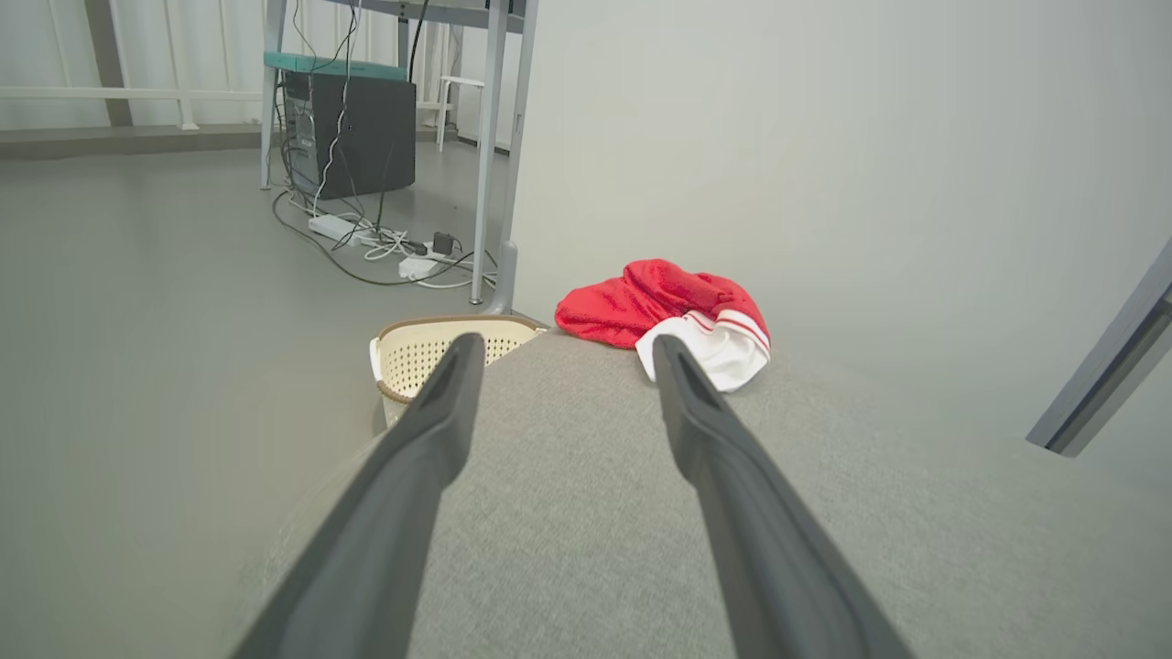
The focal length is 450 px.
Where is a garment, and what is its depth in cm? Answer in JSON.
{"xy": [661, 300], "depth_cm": 47.0}
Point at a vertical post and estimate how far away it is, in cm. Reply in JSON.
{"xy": [177, 48], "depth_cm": 188.9}
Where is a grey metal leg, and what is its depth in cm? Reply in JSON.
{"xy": [266, 106], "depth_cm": 168.3}
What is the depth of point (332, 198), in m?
1.743
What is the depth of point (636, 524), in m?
0.260
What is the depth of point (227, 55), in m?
2.035
